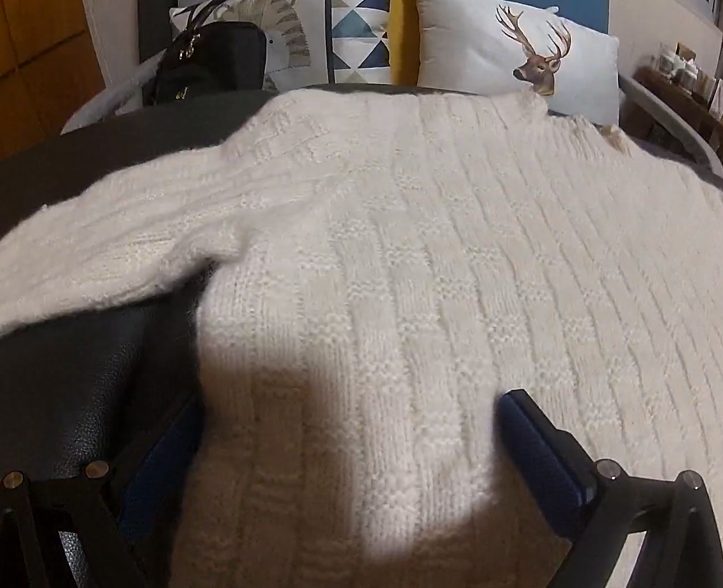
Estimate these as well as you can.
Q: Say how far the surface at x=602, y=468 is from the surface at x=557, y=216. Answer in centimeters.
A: My estimate is 14.0 centimeters.
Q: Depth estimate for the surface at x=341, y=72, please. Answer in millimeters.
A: Around 594 millimeters.
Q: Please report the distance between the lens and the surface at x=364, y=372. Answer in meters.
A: Looks like 0.112 meters.
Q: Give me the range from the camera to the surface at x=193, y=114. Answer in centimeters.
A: Roughly 28.1 centimeters.
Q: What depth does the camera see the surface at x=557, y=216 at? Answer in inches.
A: 6.6 inches or so.
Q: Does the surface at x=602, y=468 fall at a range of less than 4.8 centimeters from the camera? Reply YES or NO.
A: NO.
